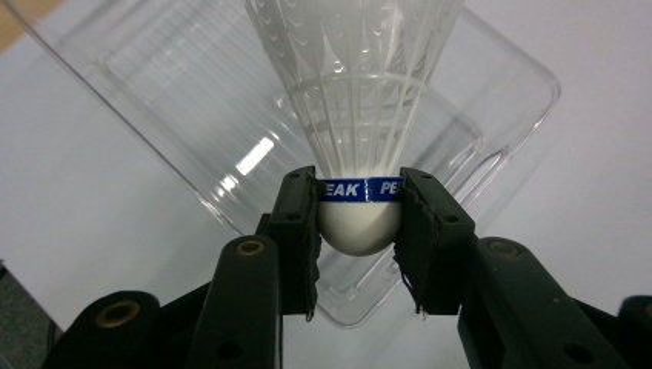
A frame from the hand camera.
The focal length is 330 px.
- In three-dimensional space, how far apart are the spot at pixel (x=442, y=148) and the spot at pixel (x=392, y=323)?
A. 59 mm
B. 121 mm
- B
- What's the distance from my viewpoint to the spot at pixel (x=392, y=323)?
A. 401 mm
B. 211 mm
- B
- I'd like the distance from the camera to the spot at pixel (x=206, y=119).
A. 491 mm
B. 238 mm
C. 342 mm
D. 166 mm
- B
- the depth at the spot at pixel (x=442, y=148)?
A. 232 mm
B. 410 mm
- A
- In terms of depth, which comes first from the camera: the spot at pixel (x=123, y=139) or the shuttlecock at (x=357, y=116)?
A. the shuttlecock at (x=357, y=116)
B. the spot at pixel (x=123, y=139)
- A
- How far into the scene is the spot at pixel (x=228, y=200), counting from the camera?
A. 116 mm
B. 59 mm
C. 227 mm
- C
